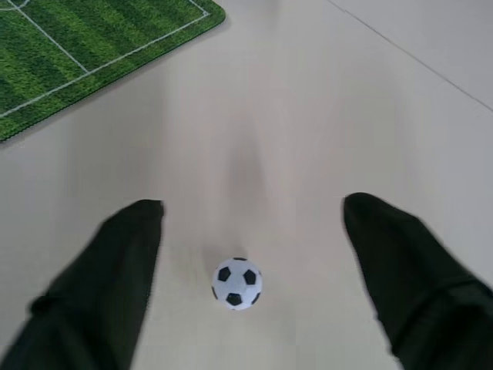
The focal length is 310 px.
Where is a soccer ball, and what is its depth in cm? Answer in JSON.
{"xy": [237, 284], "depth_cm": 13.6}
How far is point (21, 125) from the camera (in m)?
0.174
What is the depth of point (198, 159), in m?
0.184
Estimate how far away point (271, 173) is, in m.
0.189
